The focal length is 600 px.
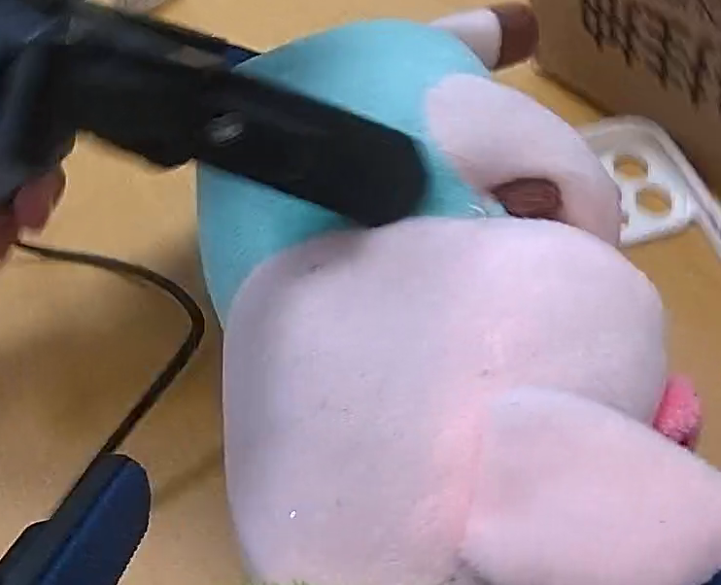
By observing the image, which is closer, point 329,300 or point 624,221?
point 329,300

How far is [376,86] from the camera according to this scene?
4.61 inches

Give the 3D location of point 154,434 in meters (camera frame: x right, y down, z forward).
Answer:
(-0.081, 0.056, 0.223)

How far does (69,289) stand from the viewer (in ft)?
0.925

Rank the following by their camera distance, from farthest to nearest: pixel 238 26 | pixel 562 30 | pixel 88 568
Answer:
pixel 238 26, pixel 562 30, pixel 88 568

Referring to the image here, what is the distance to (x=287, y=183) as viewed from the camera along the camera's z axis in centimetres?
9.8

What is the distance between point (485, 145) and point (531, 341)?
41 mm

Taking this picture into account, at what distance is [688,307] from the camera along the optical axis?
192mm

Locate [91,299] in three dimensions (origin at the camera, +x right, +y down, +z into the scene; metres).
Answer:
(-0.132, 0.004, 0.274)

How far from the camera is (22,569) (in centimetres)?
7.2

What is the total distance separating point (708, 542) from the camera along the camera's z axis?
73 millimetres

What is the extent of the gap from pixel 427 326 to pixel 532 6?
0.231 meters

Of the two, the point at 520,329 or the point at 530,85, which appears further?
the point at 530,85

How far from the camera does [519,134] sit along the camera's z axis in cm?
11.5

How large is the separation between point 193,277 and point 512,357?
0.655 ft

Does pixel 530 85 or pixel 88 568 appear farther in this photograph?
pixel 530 85

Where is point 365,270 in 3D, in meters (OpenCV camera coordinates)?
(0.001, -0.004, 0.106)

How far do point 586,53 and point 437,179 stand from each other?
0.627ft

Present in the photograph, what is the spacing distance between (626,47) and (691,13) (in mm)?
45

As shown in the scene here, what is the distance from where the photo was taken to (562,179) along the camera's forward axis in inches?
4.67

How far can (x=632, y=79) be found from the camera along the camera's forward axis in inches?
9.21

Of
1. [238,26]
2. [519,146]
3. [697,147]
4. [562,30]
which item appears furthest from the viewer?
[238,26]

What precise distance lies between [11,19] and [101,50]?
0.91 inches
